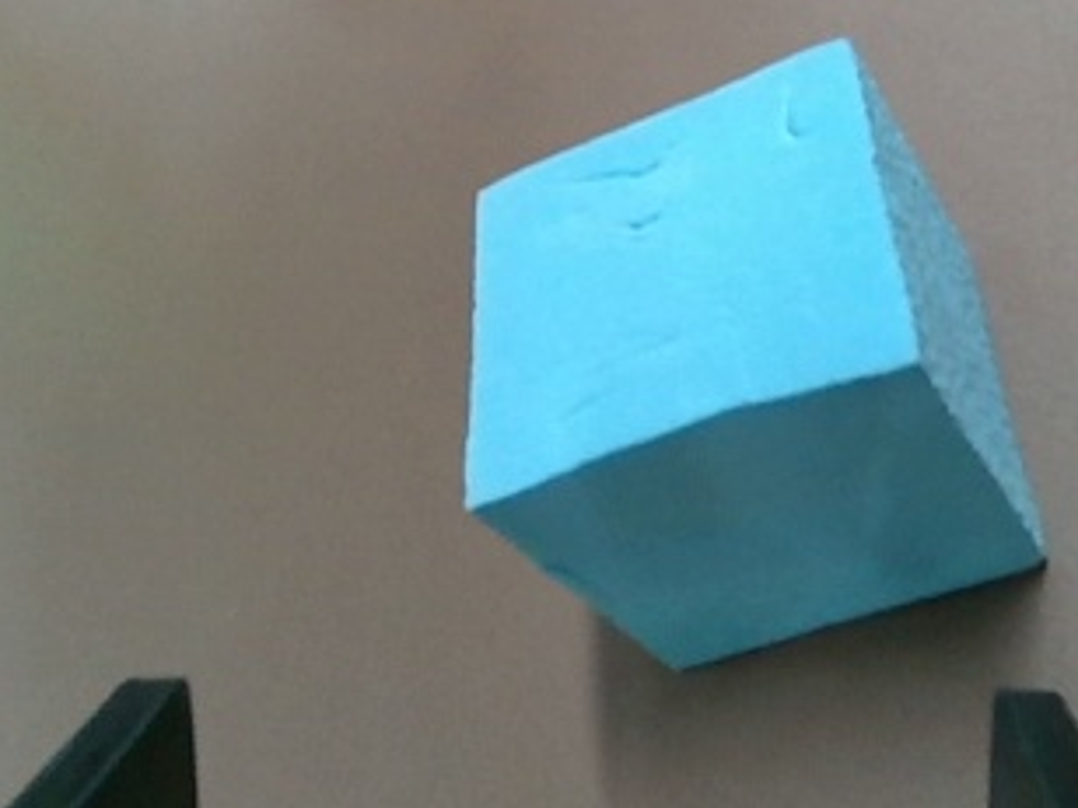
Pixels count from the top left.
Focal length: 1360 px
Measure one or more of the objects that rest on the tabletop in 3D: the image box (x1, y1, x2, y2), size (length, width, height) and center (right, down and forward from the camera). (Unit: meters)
- blue foam cube: [466, 42, 1043, 668]; [0.063, 0.057, 0.060]; [0.034, -0.004, 0.201] m

